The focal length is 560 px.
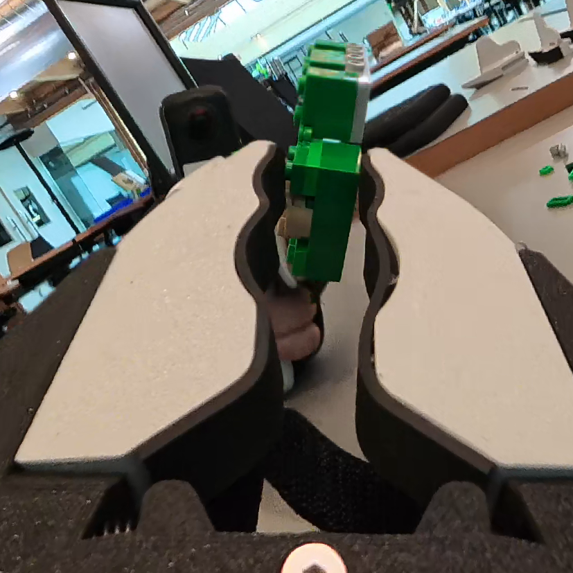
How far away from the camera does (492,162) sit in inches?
19.26

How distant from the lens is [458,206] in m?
0.103

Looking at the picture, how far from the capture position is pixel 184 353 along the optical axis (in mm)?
79

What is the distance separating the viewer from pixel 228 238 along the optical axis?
9.6 centimetres

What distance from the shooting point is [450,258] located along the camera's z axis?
9.1cm

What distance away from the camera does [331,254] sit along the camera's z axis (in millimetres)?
140

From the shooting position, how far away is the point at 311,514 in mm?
221

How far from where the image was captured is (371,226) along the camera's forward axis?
99 millimetres

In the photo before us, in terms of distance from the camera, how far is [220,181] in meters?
0.110
